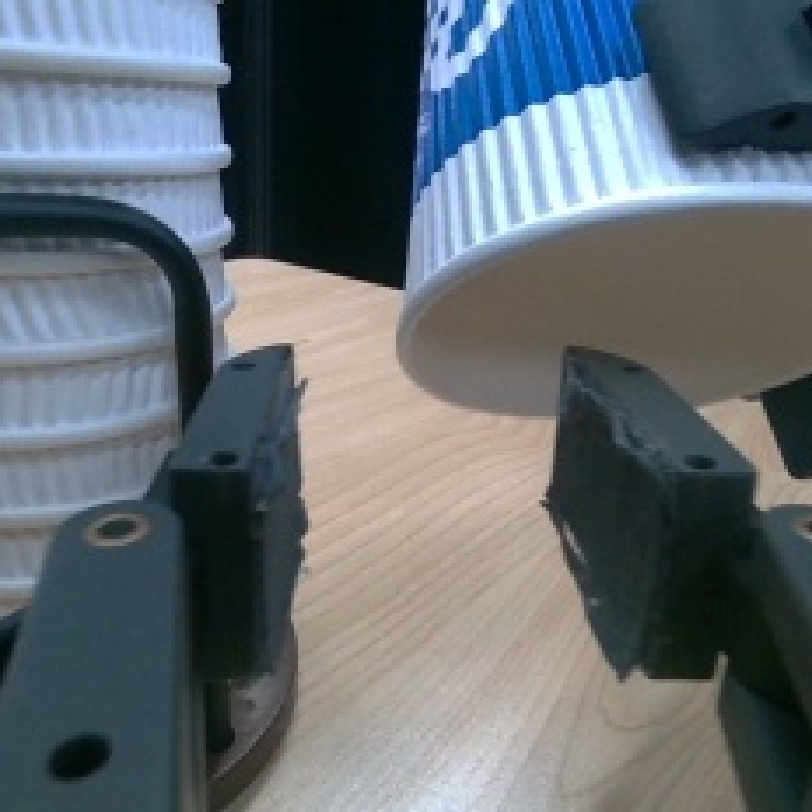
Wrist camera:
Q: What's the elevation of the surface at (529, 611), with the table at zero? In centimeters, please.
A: Approx. 0.0 cm
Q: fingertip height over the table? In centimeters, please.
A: Approx. 10.0 cm
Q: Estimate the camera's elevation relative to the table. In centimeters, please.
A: Approx. 14.5 cm
